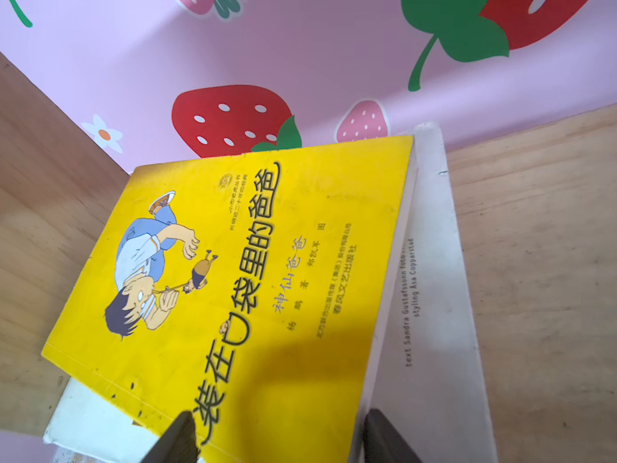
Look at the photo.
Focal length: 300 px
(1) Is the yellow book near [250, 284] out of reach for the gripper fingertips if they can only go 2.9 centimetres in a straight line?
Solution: yes
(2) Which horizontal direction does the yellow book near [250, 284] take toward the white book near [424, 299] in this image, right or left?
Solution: right
